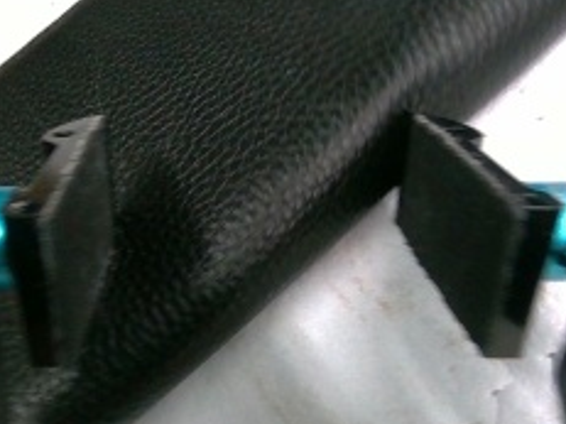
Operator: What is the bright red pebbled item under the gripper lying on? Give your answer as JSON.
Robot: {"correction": "The pebbled item is black, not bright red.", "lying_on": "a whitish surface"}
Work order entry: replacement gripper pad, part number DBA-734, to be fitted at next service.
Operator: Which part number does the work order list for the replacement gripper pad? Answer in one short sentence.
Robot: The part number listed is DBA-734.
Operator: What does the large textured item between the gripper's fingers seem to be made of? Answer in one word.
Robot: Leather
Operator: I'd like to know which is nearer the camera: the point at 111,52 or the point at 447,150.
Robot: The point at 447,150.
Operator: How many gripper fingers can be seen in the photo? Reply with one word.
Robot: Two
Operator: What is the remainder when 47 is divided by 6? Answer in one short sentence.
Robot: The remainder is 5.
